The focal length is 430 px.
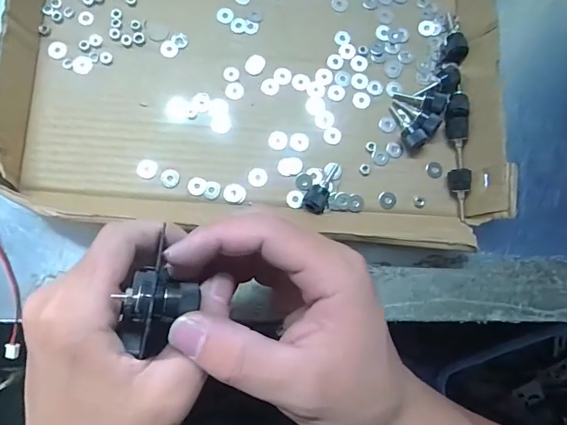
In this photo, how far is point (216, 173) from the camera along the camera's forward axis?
292mm

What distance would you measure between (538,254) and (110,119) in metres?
0.312

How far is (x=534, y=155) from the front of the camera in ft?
1.041

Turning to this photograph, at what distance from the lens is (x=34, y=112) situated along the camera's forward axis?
290 millimetres

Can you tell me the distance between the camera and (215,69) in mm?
303

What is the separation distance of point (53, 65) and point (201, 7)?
110 mm

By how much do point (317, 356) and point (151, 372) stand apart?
2.80 inches

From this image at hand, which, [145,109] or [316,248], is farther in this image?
[145,109]

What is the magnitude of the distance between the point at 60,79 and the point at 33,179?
7.1cm

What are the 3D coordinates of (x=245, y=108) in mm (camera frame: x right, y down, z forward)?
(-27, -72, 301)

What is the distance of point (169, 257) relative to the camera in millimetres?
187

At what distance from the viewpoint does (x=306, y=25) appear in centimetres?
31.5

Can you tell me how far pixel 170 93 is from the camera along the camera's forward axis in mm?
298

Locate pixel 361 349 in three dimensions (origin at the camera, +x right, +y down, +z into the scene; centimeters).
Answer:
(3.3, 5.9, 18.5)

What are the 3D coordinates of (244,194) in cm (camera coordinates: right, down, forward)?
(-2.6, -1.2, 29.1)

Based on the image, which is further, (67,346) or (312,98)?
(312,98)

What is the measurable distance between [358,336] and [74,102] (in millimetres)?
242

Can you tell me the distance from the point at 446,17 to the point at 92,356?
12.61 inches

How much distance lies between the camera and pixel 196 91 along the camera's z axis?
0.300 meters

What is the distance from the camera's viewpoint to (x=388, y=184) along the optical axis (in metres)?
0.301

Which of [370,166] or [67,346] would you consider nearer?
[67,346]
